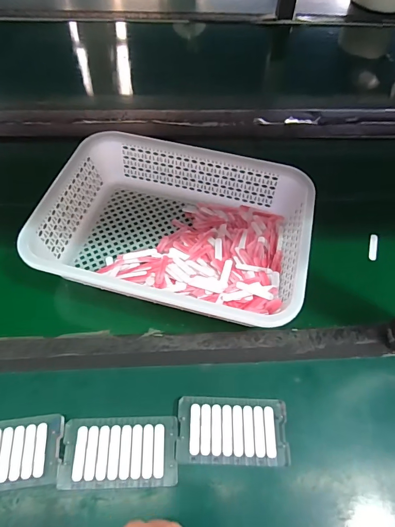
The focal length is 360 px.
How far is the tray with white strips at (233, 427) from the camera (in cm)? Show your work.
Endpoints: (175, 444), (289, 447)
Real span ≈ 12.7 cm
Span in pixels = sqrt((289 - 175)^2 + (447 - 444)^2) = 114 px
Distance = focal length * real span / span in pixels = 360 * 12.7 / 114 = 40.1 cm
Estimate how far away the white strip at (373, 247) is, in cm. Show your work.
Endpoints: (374, 234), (372, 261)
Real span ≈ 4.3 cm
Span in pixels = sqrt((374 - 372)^2 + (261 - 234)^2) = 27 px
Distance = focal length * real span / span in pixels = 360 * 4.3 / 27 = 57.3 cm
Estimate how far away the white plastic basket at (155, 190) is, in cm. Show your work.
Endpoints: (18, 233), (305, 293)
Real span ≈ 42.2 cm
Span in pixels = sqrt((305 - 18)^2 + (293 - 233)^2) = 293 px
Distance = focal length * real span / span in pixels = 360 * 42.2 / 293 = 51.8 cm
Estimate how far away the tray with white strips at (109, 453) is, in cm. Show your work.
Endpoints: (57, 470), (178, 467)
Real span ≈ 13.0 cm
Span in pixels = sqrt((178 - 57)^2 + (470 - 467)^2) = 121 px
Distance = focal length * real span / span in pixels = 360 * 13.0 / 121 = 38.7 cm
